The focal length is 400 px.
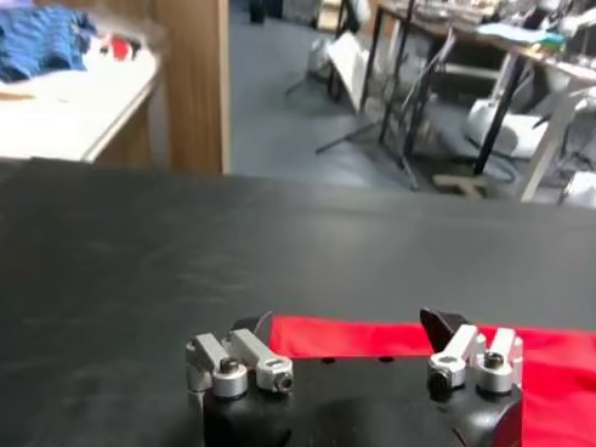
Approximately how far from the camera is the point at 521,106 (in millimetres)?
2642

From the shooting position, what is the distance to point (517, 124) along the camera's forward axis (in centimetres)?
246.8

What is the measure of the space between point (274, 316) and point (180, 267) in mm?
88

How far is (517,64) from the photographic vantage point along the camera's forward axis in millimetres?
1992

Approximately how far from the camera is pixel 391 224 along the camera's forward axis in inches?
15.71

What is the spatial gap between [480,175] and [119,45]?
212.6 centimetres

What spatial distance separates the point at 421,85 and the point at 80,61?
1755 mm

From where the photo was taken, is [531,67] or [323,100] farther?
[323,100]

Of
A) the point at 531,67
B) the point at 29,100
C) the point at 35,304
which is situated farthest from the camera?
the point at 531,67

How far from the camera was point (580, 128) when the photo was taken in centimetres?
319.6

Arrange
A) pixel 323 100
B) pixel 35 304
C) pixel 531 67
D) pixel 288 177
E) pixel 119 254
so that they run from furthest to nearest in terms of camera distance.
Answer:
pixel 323 100, pixel 531 67, pixel 288 177, pixel 119 254, pixel 35 304

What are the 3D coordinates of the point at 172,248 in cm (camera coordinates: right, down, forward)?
(-10.2, 2.1, 33.8)

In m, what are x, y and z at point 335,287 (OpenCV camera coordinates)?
(0.031, 0.051, 0.319)

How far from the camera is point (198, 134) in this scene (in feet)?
3.077

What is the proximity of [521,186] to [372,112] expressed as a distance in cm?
160.9

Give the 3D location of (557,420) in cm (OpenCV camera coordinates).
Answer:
(16.6, 12.6, 23.9)

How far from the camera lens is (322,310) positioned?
0.298 m

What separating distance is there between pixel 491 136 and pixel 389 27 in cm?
170.8

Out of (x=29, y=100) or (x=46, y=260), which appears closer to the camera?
(x=46, y=260)

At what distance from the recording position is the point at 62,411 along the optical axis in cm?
22.2

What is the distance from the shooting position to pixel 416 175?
2.236 metres

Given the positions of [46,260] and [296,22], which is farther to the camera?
[296,22]

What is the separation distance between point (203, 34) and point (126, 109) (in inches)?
10.07
